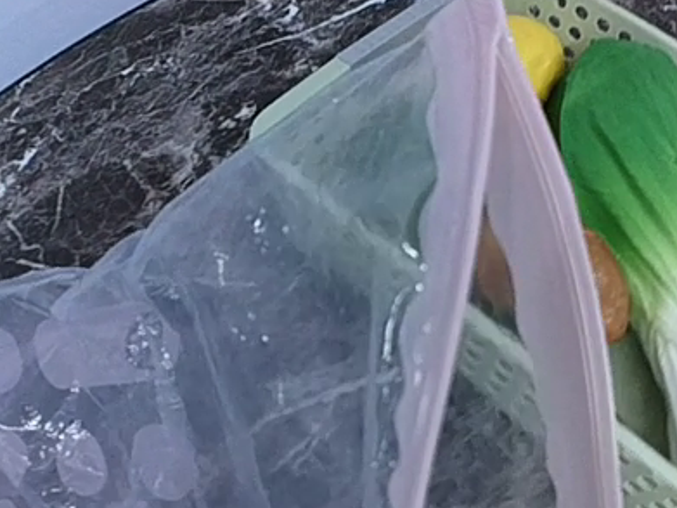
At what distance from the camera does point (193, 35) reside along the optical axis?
421 millimetres

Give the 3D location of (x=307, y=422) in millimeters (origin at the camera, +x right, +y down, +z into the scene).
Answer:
(-15, 76, 264)

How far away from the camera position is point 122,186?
1.156ft

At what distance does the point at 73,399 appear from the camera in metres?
0.278

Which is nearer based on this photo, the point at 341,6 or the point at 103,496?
the point at 103,496

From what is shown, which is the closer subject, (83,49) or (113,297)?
(113,297)

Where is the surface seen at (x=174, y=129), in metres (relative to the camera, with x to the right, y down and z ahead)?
(-0.107, -0.082, 0.373)

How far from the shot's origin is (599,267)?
235 mm

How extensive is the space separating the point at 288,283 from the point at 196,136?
0.136m

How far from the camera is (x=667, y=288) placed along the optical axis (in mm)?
232

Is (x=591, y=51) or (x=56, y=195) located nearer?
(x=591, y=51)

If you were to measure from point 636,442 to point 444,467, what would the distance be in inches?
3.97

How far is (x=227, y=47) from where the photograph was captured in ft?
1.344

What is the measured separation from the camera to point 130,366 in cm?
28.4

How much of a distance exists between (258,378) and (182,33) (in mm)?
281

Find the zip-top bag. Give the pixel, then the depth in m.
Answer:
[154, 451], 0.264 m

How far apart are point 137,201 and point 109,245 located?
0.032 metres

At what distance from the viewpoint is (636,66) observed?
26.7cm
